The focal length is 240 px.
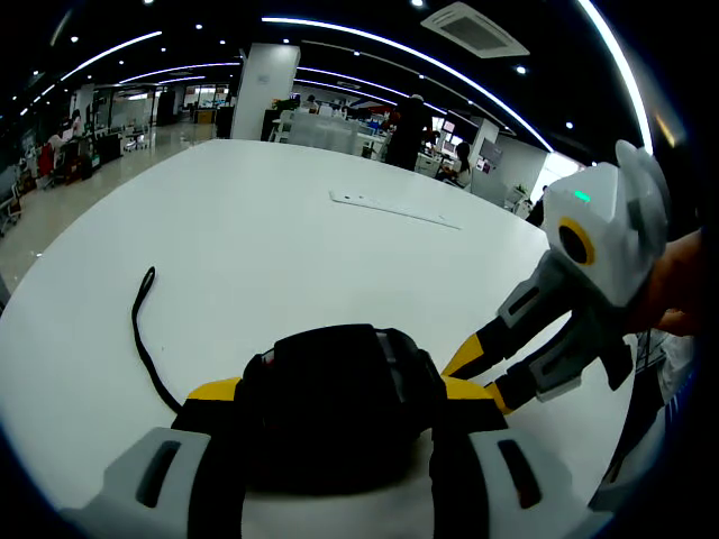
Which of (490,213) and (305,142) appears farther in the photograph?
(305,142)

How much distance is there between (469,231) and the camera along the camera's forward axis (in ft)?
1.662

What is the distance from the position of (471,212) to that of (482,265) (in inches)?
15.85

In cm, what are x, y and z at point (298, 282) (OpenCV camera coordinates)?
(-4.7, 0.8, 21.8)

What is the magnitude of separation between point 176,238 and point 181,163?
38.4 cm

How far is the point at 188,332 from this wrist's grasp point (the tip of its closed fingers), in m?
0.124

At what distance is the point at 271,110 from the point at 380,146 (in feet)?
8.548

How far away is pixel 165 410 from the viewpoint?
92 millimetres

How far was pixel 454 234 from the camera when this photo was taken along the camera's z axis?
0.455 meters

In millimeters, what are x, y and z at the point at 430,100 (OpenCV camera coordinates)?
(2246, -4719, 4894)

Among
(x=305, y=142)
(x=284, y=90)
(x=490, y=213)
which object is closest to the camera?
(x=490, y=213)

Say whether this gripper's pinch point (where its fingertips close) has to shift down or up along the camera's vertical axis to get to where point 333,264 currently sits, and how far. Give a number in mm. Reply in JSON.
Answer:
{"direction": "up", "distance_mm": 69}

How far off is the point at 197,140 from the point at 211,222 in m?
5.215

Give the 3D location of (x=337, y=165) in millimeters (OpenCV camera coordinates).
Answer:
(-33, -329, 669)

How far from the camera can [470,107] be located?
4738 mm

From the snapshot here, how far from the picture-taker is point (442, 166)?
9.722 ft

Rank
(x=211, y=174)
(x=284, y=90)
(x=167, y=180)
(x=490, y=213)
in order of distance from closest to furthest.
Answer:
(x=167, y=180), (x=211, y=174), (x=490, y=213), (x=284, y=90)

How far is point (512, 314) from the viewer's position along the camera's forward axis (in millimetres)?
134

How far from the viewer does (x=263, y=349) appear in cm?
15.3

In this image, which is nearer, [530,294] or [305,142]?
[530,294]

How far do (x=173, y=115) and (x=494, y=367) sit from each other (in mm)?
6455

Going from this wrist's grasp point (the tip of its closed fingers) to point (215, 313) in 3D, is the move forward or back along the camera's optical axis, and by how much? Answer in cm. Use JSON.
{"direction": "forward", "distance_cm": 4.7}

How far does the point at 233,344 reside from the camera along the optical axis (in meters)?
0.148

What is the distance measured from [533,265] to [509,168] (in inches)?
263.64

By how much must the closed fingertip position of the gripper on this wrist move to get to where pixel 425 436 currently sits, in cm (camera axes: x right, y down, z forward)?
(4.8, 5.0, 1.0)

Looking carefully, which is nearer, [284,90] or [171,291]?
[171,291]

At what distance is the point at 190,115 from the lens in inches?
144.98
